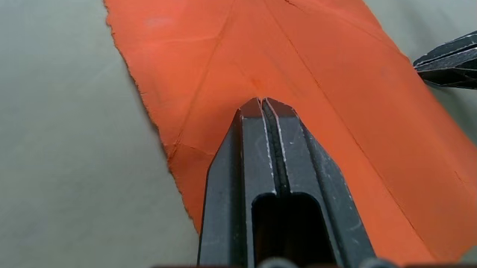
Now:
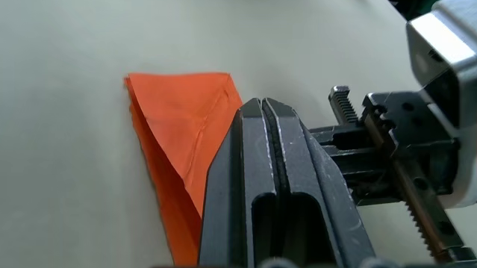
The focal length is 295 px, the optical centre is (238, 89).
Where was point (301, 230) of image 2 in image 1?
on the gripper
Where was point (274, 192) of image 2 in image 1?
on the gripper
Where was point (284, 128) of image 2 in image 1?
on the gripper
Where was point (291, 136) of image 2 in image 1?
on the gripper
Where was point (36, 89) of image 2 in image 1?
out of view
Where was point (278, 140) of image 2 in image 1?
on the gripper
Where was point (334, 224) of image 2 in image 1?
on the gripper
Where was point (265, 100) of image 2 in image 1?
on the gripper
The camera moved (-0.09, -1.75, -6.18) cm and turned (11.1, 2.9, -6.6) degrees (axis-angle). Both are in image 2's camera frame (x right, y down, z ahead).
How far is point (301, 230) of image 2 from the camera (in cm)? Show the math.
Same point in image 1: it moves with the camera, so can't triangulate
Depth ≈ 6.3 cm
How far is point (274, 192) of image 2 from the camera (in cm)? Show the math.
Same point in image 1: it moves with the camera, so can't triangulate
Depth ≈ 6.0 cm
